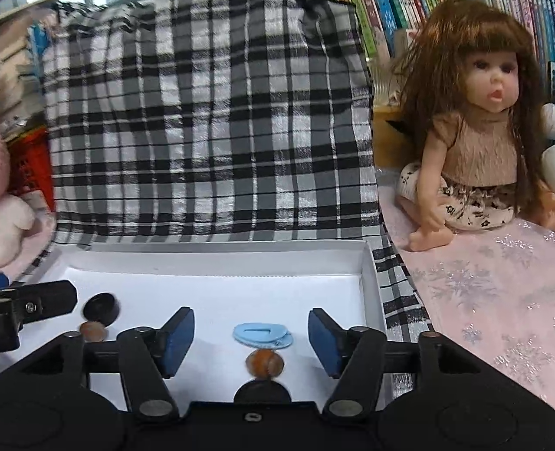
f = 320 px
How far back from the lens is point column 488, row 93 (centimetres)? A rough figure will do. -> 22 cm.
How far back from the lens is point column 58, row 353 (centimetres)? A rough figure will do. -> 7 cm.
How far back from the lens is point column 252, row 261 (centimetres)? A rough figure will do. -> 25 cm.
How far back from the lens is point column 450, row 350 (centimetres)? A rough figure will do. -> 8 cm.
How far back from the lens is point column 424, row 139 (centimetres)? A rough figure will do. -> 29 cm.
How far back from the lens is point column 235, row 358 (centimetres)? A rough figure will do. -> 19 cm.
